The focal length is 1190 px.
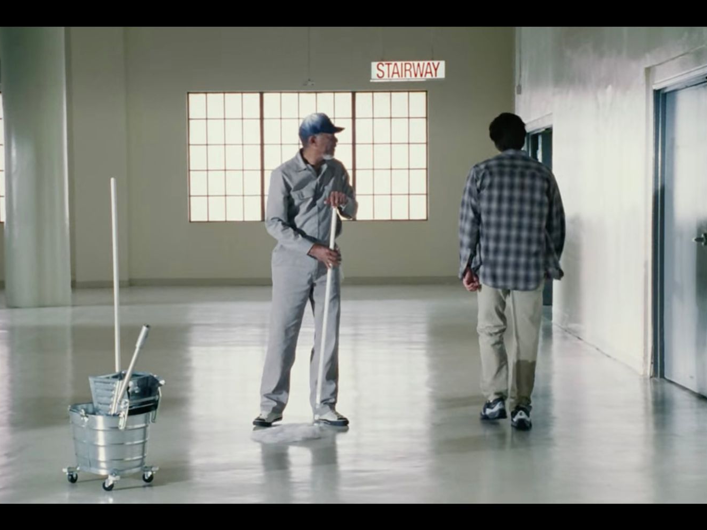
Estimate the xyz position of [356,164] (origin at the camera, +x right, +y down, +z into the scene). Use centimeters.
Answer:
(4, -139, 1655)

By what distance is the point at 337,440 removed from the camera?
572 cm

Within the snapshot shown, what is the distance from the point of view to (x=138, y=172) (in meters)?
16.1

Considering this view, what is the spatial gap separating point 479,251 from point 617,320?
9.02ft

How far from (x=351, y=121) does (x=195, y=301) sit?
3951mm

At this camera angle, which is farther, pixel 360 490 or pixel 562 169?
pixel 562 169

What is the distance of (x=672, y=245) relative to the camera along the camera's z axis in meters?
7.43

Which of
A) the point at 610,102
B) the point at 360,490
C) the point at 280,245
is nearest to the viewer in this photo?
the point at 360,490

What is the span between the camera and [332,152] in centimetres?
605

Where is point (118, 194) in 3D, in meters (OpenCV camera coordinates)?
(-3.17, -0.96, 16.08)

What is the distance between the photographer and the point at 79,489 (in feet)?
15.6

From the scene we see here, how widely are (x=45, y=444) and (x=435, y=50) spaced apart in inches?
452

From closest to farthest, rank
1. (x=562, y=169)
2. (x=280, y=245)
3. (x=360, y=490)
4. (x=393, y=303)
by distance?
(x=360, y=490)
(x=280, y=245)
(x=562, y=169)
(x=393, y=303)

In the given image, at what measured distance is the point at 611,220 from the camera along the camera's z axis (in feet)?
28.6

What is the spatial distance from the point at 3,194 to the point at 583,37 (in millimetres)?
9537

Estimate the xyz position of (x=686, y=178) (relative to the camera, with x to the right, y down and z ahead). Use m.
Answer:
(1.98, -0.52, 7.11)

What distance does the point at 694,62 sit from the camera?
21.9 ft

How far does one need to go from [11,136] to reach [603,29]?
7.00 meters

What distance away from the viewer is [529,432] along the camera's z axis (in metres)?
5.90

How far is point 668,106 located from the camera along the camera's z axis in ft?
24.7

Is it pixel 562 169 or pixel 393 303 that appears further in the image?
pixel 393 303

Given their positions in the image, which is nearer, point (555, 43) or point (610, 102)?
point (610, 102)

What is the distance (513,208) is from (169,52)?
36.0ft
